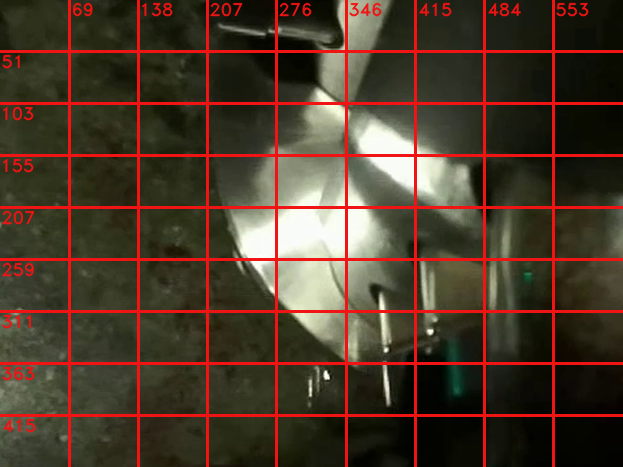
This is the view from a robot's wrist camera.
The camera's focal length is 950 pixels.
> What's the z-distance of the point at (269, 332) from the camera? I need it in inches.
12.5 in.
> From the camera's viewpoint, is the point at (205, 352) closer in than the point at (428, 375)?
No.
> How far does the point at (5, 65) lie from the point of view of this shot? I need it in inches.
12.9 in.
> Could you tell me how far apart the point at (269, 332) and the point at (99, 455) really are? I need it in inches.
2.6 in.
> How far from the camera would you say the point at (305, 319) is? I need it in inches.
11.5 in.
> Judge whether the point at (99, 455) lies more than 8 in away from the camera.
Yes.
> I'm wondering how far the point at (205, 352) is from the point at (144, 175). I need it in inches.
2.4 in.
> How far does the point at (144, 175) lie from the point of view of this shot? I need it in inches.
12.8 in.
